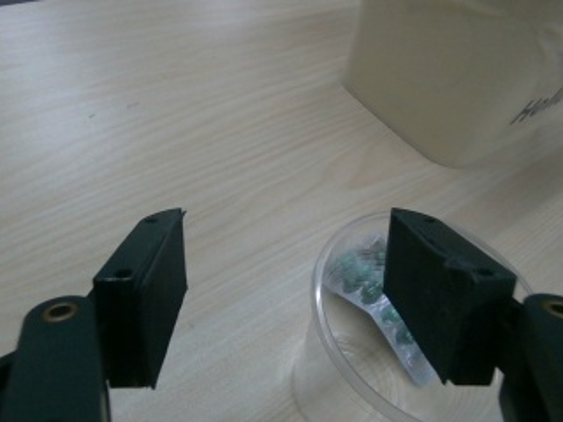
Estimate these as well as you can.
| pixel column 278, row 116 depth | 0.310 meters |
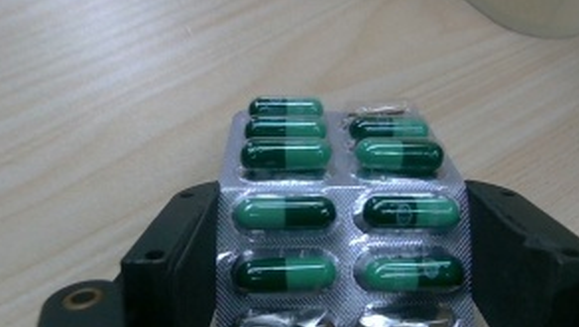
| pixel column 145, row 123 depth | 0.145 meters |
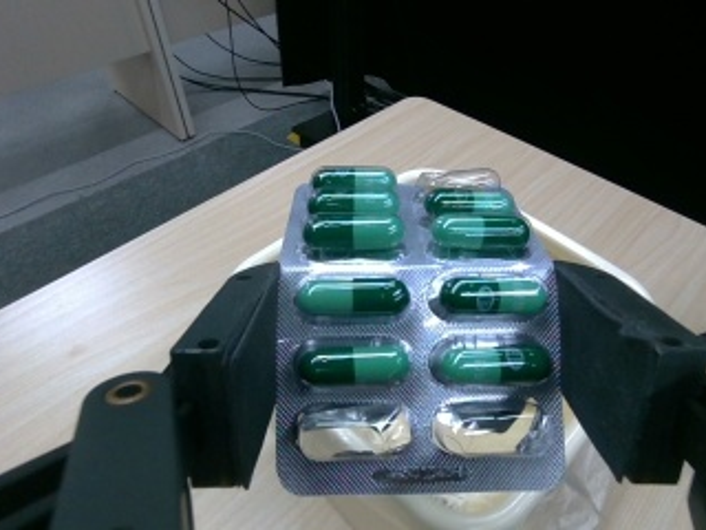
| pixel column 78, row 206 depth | 1.499 meters |
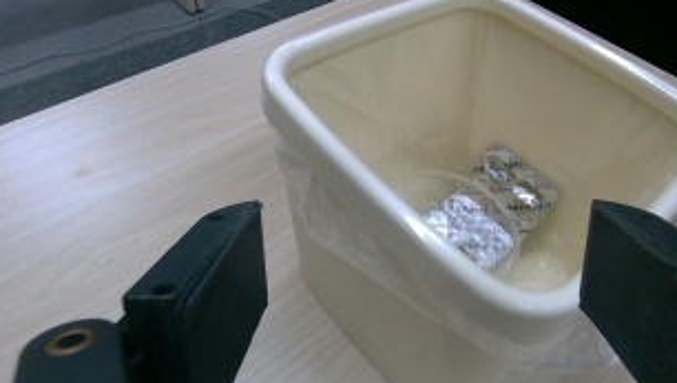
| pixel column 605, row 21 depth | 1.005 meters |
